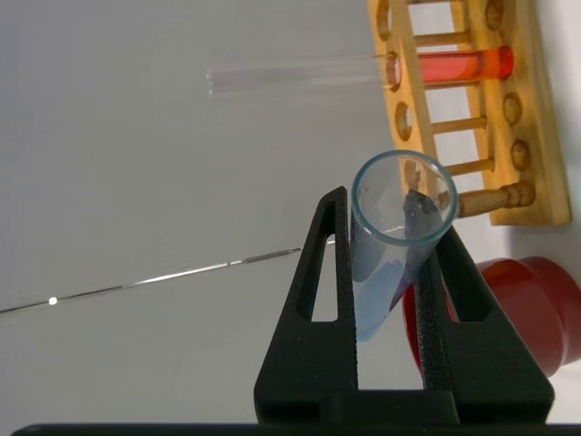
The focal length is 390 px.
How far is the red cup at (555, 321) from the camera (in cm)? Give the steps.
True size ≈ 6.7 cm
Edges: (516, 260), (579, 358)
Apparent size = √((579 − 516)² + (358 − 260)²) = 117 px
Distance from the camera = focal length × true size / apparent size = 390 × 6.7 / 117 = 22.3 cm
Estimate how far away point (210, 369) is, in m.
0.40
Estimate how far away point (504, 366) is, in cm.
7.1
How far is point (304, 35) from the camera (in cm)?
42.2
